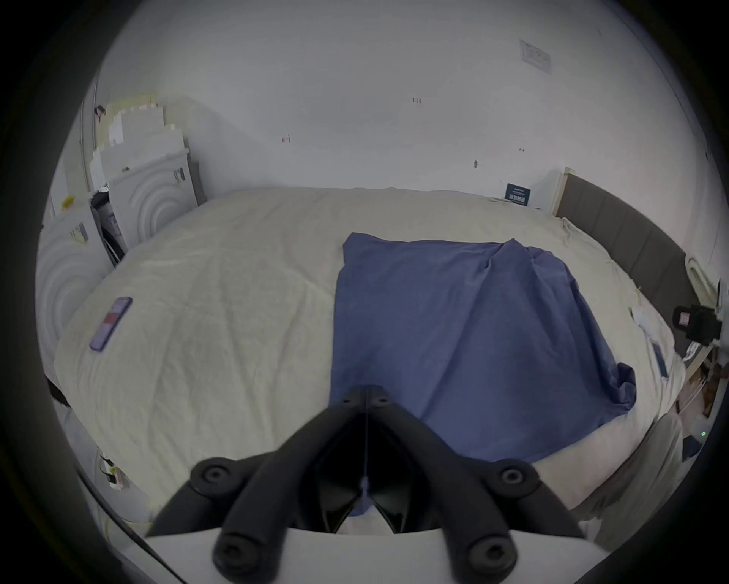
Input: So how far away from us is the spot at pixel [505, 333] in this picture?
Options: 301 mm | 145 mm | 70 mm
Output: 301 mm
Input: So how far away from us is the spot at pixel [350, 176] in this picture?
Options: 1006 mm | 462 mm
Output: 1006 mm
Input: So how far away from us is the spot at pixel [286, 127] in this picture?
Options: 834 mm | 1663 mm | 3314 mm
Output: 834 mm
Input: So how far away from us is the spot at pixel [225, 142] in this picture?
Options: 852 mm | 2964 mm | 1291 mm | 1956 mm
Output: 852 mm
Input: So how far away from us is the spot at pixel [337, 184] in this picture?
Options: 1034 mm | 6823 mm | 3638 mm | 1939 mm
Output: 1034 mm
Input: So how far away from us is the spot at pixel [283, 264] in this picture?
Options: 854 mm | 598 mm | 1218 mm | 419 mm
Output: 419 mm
